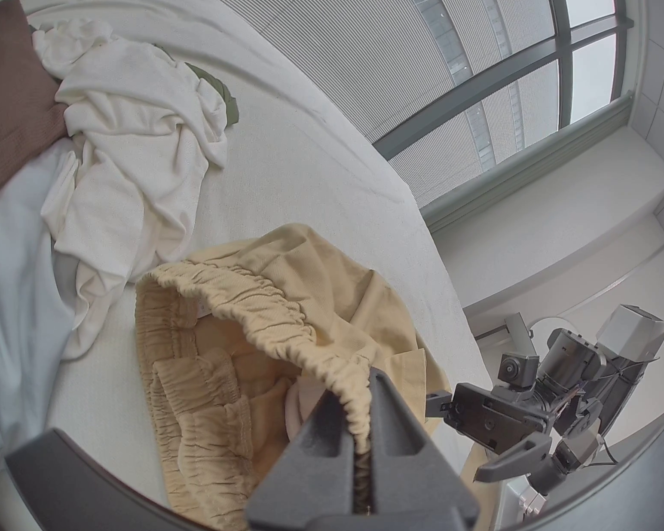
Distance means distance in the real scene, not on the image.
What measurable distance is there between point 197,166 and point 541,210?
2.360 m

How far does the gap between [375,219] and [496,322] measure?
7.642 ft

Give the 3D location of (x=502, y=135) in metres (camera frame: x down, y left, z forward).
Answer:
(-1.003, -1.298, 1.243)

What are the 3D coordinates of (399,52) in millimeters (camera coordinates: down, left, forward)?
(-1148, -334, 854)

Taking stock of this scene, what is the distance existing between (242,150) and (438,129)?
1447 millimetres

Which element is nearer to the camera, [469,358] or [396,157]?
[469,358]

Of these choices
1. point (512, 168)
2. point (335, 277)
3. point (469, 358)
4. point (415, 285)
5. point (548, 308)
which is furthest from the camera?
point (548, 308)

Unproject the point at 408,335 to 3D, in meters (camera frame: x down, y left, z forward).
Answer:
(0.084, -0.089, 0.247)

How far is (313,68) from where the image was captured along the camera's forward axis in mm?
896

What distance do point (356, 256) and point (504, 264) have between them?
6.235 feet

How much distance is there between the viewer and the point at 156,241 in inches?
4.88

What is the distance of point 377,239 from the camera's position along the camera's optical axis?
0.500 metres

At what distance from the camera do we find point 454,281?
1865mm

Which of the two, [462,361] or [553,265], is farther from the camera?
[553,265]

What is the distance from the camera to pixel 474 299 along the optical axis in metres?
1.739

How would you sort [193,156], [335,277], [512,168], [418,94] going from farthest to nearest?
[512,168], [418,94], [335,277], [193,156]

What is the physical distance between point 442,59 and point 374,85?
17.58 inches

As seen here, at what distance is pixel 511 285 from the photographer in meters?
1.550

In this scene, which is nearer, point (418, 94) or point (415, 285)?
point (415, 285)

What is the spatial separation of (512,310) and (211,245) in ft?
8.904

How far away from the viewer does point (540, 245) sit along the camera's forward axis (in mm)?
1410

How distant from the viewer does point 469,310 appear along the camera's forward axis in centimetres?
188.6

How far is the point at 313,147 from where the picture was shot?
1.485 feet
